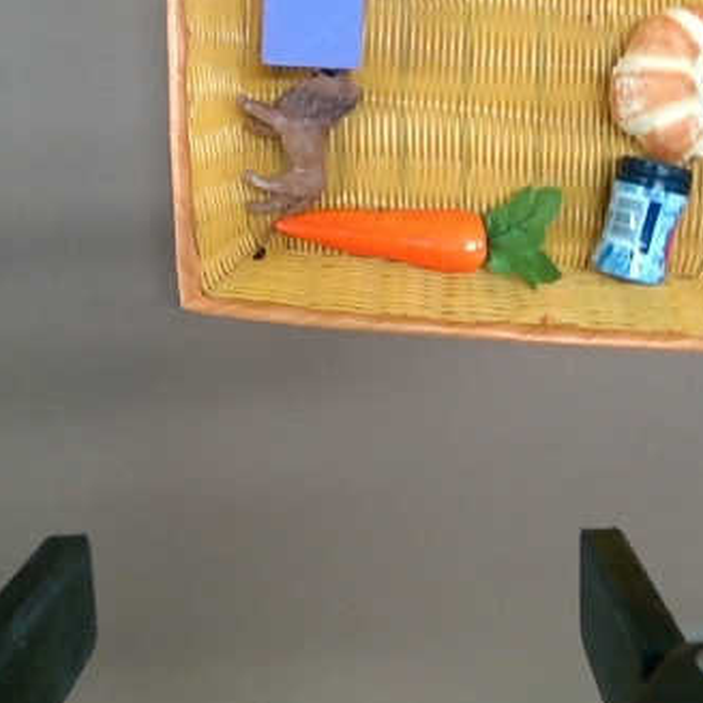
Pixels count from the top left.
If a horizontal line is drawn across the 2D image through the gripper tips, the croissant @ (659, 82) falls above it.
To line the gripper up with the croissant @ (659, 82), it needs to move 0.178 meters right.
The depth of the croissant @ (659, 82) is 0.514 meters.
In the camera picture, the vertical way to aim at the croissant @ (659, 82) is up.
